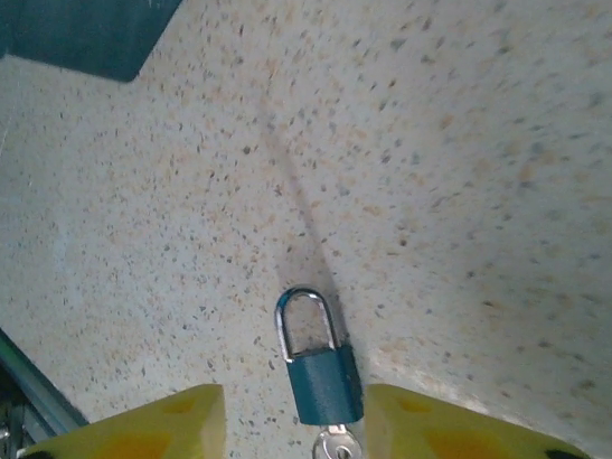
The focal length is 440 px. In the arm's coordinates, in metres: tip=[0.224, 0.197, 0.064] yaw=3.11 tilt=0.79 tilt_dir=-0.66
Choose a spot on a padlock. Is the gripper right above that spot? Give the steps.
Padlock: pixel (325, 378)
Where the gripper would land: (410, 348)
Error right in the image ≈ -0.026 m
Error up in the image ≈ -0.013 m
Image right, in the arm's axes = (cos(yaw), sin(yaw)) = (cos(3.11), sin(3.11)) = (-1.000, 0.032)
Image up, in the arm's axes = (-sin(yaw), cos(yaw)) = (-0.032, -1.000)
Move = error right × image right + error up × image up = -0.026 × (-1.000, 0.032) + (-0.013) × (-0.032, -1.000) = (0.026, 0.012) m
Goal = tip + move = (0.224, 0.197) + (0.026, 0.012) = (0.250, 0.209) m
Length of the move = √(0.026² + 0.012²) = 0.029 m
Lined up (within 0.02 m)? 0.029 ≥ 0.02, so no
